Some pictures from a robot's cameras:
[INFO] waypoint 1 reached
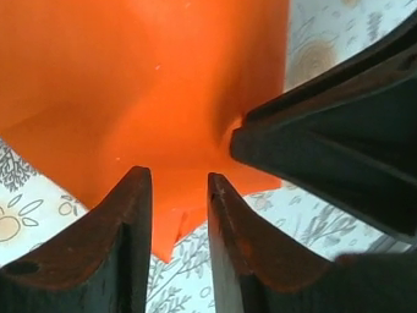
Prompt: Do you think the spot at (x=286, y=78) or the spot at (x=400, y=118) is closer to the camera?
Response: The spot at (x=400, y=118) is closer.

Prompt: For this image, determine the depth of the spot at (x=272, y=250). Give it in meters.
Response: Around 0.086 meters.

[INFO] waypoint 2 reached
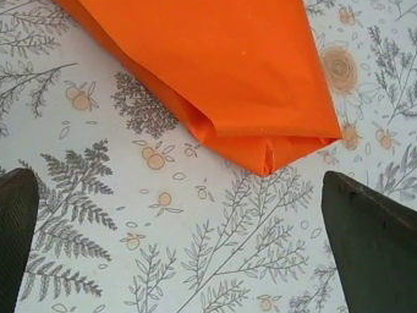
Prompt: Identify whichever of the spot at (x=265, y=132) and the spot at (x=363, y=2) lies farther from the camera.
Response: Probably the spot at (x=363, y=2).

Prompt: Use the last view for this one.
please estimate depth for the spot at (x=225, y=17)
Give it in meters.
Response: That's 0.308 meters.

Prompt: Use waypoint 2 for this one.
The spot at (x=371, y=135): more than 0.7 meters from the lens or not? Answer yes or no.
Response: No.

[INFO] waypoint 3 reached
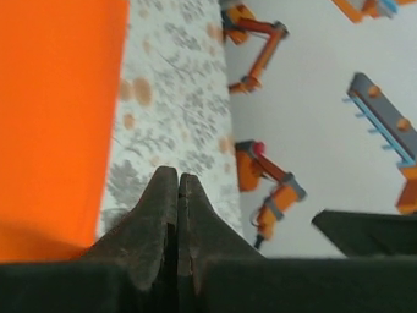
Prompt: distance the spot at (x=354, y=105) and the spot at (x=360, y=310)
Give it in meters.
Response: Looks like 0.823 meters.

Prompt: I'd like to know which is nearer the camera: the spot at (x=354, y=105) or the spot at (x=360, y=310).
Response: It looks like the spot at (x=360, y=310) is nearer.

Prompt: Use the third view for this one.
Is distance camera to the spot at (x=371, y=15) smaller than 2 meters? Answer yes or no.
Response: Yes.

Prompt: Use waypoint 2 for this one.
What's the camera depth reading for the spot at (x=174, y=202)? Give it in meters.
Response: The depth is 0.305 meters.

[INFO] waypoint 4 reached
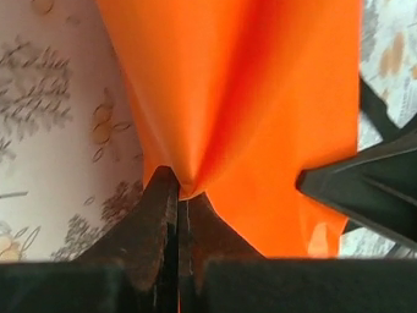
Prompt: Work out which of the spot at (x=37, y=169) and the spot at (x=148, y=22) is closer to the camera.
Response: The spot at (x=148, y=22) sits closer.

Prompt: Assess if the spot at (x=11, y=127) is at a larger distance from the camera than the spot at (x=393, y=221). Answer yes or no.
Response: No.

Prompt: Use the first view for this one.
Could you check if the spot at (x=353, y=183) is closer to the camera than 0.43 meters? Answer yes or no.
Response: Yes.

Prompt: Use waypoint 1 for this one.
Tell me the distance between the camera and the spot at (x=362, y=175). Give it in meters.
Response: The camera is 0.188 meters from the spot at (x=362, y=175).

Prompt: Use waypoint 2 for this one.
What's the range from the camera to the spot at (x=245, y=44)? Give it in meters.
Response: Estimated at 0.311 meters.

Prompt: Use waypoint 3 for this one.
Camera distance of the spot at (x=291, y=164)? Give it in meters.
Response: I'd estimate 0.860 meters.

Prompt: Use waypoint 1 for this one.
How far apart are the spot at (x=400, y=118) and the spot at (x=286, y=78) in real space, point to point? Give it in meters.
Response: approx 0.092 meters

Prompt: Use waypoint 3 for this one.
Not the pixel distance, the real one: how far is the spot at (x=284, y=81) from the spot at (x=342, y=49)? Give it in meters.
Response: It's about 0.115 meters.

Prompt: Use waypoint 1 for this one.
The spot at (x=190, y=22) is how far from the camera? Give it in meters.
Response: I'd say 0.201 meters.

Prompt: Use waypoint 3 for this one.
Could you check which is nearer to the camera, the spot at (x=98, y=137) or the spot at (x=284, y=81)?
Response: The spot at (x=98, y=137), by the look of it.

